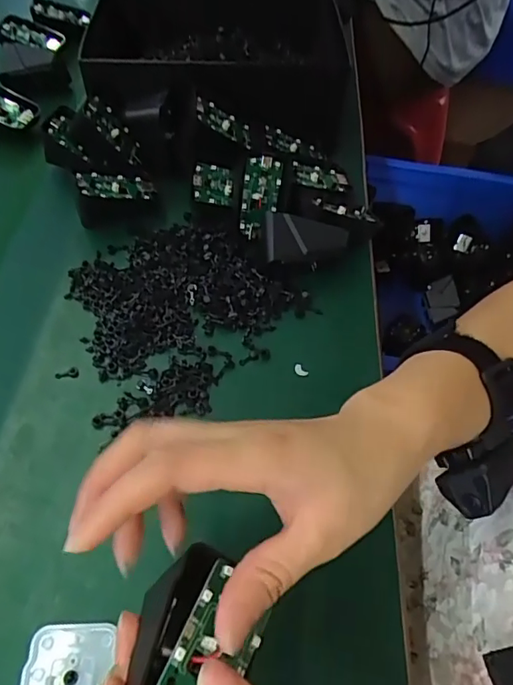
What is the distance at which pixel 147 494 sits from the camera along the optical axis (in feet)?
0.622

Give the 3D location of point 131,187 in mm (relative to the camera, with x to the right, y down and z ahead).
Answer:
(-105, -130, 430)

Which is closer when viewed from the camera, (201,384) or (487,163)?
(201,384)

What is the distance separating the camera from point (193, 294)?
38.8 centimetres

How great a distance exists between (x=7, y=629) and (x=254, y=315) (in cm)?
24.0

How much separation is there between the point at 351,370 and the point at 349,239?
101 mm

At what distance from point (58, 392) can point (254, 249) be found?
183 millimetres

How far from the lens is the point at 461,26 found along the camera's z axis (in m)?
0.859

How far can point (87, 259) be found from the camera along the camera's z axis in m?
0.408

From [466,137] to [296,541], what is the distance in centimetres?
131.4

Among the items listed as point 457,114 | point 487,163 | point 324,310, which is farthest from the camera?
point 457,114

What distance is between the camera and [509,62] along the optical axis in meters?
1.079

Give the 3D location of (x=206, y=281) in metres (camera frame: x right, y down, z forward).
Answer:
(-0.038, -0.046, 0.393)

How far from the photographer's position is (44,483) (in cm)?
30.4

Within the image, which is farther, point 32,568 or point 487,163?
point 487,163

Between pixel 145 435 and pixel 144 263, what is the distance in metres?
0.217

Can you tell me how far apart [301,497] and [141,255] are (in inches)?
10.52

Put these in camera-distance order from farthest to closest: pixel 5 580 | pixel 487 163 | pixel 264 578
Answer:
pixel 487 163
pixel 5 580
pixel 264 578

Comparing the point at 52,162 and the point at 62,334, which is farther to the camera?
the point at 52,162

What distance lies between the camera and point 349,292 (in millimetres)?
393

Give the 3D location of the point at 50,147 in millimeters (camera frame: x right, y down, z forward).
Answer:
(-176, -166, 441)

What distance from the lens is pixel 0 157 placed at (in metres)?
0.475

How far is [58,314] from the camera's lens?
0.377 meters
